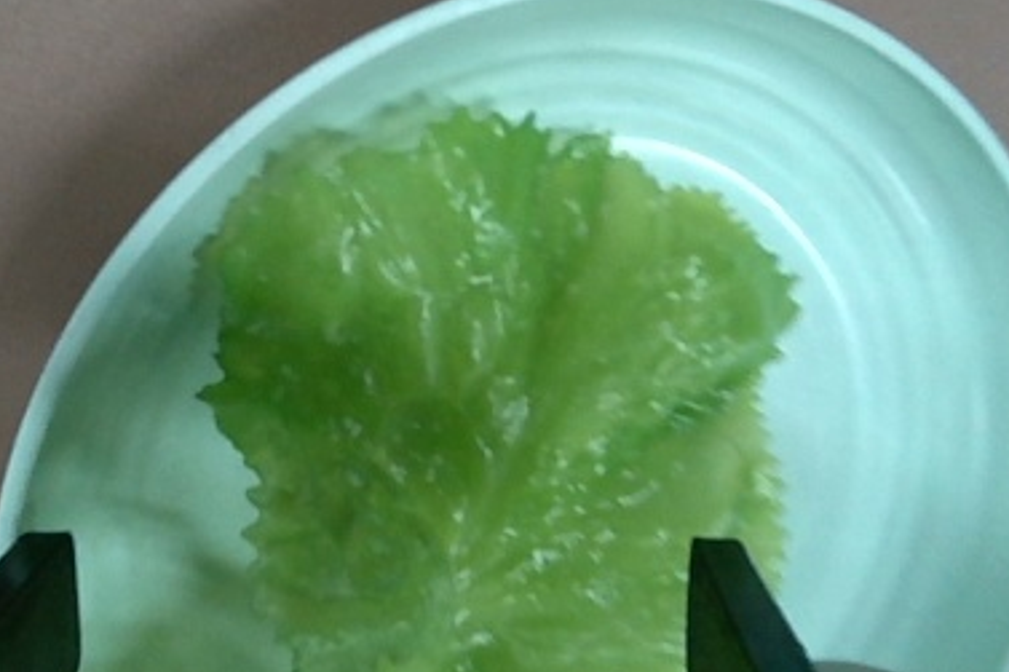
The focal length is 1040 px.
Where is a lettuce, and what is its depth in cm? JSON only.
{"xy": [501, 341], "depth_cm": 16.8}
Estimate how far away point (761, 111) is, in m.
0.178
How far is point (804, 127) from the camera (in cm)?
18.1
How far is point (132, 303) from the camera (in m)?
0.148
